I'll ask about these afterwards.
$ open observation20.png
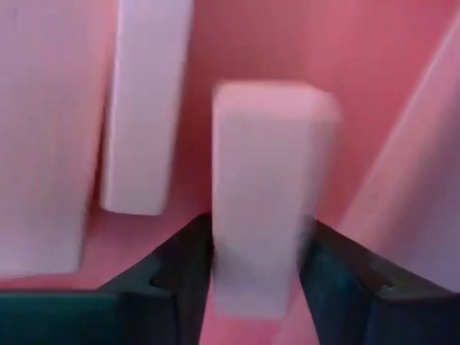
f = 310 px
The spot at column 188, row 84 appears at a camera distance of 8.9 cm.
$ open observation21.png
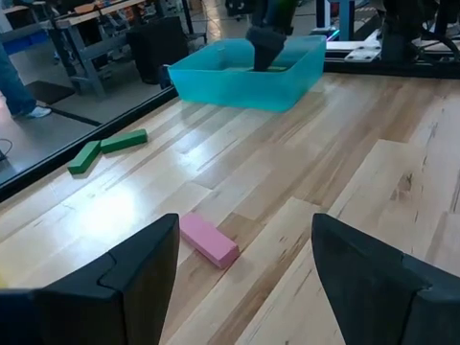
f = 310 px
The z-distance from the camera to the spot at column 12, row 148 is 282.8 cm.
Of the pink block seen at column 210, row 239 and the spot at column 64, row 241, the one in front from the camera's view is the pink block seen at column 210, row 239.
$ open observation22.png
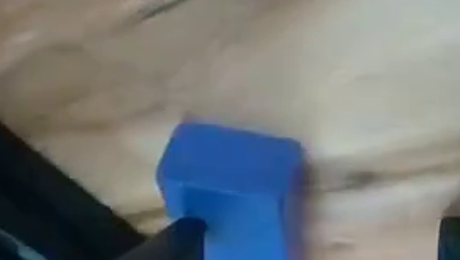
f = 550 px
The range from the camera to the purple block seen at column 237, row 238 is 10.4 cm.
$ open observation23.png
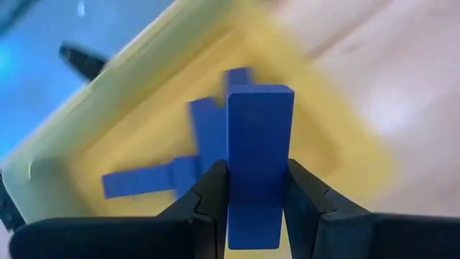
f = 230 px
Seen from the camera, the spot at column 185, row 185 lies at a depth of 21.4 cm.
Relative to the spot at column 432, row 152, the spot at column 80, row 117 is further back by 3.7 cm.
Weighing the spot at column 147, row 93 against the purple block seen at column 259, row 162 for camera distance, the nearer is the purple block seen at column 259, row 162.
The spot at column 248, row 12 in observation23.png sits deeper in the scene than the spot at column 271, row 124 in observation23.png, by 13.7 cm.
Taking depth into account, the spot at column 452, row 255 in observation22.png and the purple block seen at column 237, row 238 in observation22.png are 3.9 cm apart.
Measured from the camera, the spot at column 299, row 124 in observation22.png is 9.6 cm away.
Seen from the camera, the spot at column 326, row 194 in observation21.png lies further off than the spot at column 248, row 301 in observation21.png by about 8.4 cm.
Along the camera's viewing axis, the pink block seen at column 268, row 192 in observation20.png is 8.3 cm out.
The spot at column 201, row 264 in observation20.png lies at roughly 8.0 cm from the camera.
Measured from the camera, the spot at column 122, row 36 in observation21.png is 350.2 cm away.
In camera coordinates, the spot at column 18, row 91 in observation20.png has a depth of 7.0 cm.
